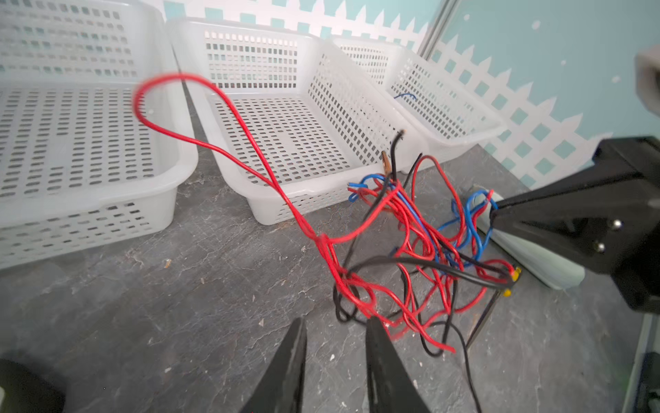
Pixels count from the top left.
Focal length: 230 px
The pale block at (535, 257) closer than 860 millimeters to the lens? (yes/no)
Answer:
Yes.
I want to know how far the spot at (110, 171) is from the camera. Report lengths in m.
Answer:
0.268 meters.
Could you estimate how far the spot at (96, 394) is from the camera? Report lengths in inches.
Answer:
6.7 inches.
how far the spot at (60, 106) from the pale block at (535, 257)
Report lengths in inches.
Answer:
27.6 inches.
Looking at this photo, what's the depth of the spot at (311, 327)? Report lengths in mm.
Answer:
236 millimeters.
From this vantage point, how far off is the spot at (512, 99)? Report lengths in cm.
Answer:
58.3 centimeters.
